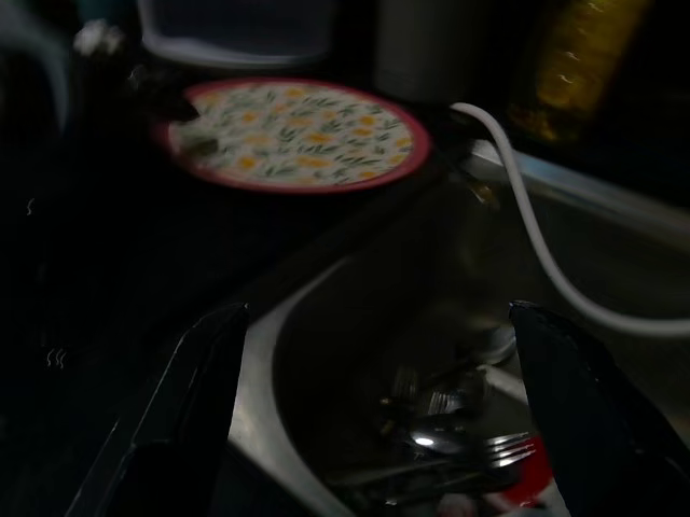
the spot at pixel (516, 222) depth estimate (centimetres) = 43
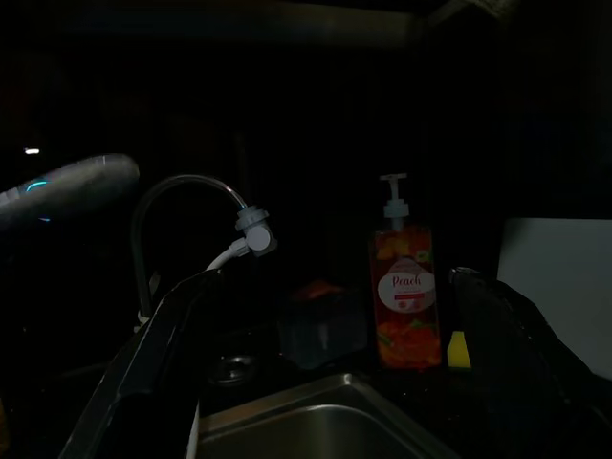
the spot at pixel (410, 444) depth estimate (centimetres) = 42
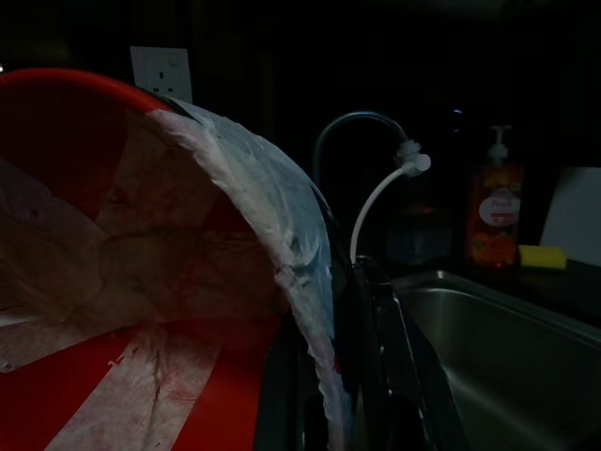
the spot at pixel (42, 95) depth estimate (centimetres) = 8
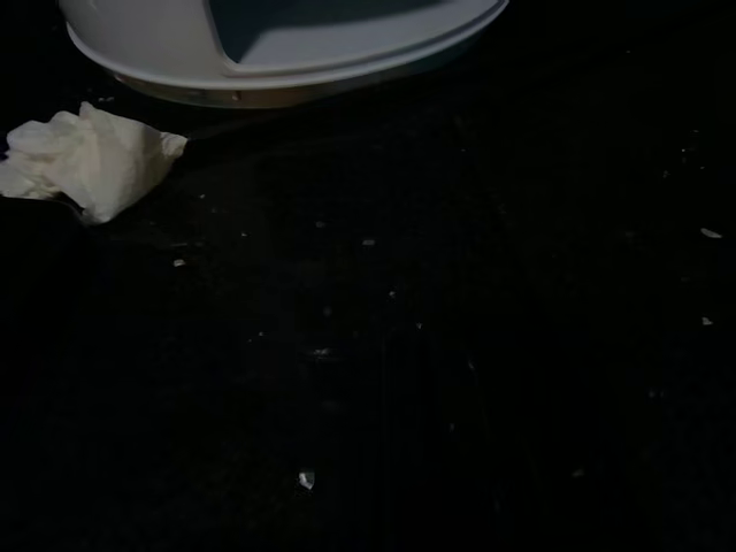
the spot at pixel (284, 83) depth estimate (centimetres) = 24
